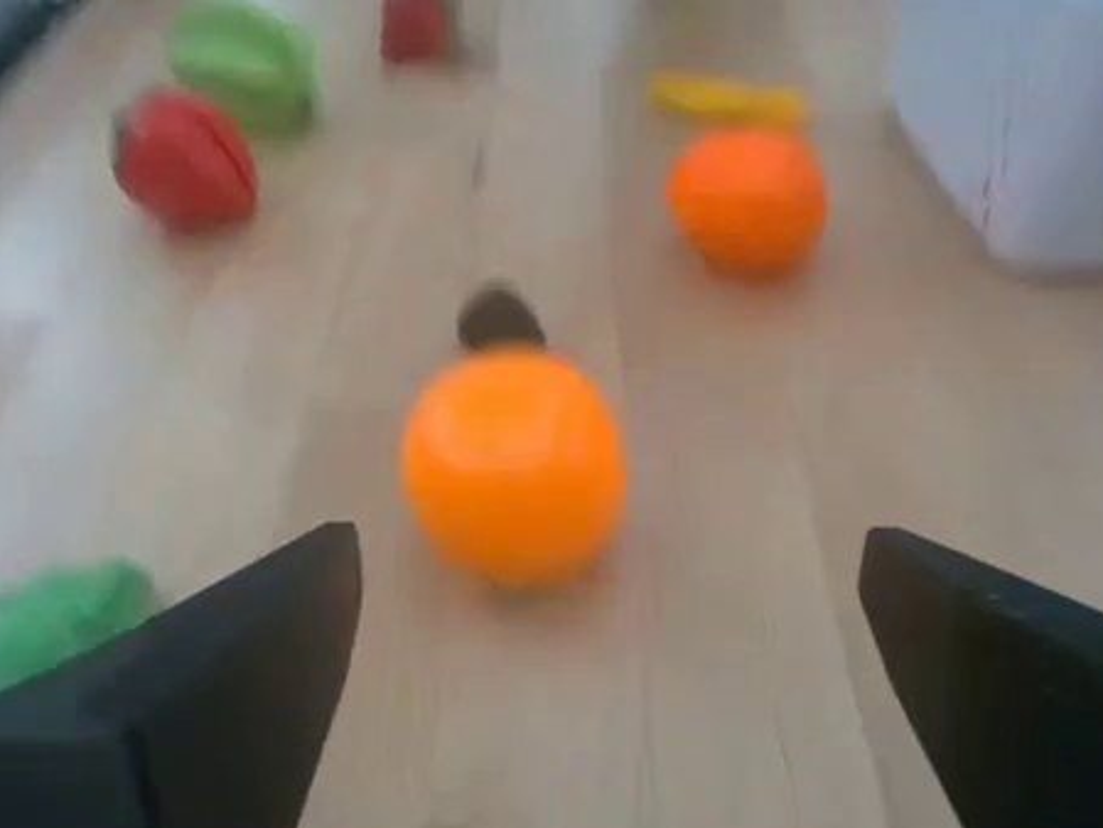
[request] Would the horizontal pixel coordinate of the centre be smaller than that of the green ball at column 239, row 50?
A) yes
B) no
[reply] B
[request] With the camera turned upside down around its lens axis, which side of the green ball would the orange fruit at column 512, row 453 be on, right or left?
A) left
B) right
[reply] A
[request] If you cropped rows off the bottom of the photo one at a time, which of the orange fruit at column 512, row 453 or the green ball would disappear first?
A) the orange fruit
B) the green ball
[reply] A
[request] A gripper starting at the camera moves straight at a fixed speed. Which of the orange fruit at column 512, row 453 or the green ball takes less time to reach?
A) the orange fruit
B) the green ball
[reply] A
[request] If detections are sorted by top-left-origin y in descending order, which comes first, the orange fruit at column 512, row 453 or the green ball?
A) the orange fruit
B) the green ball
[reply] A
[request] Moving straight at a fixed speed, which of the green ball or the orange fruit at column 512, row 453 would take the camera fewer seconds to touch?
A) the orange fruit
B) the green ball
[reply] A
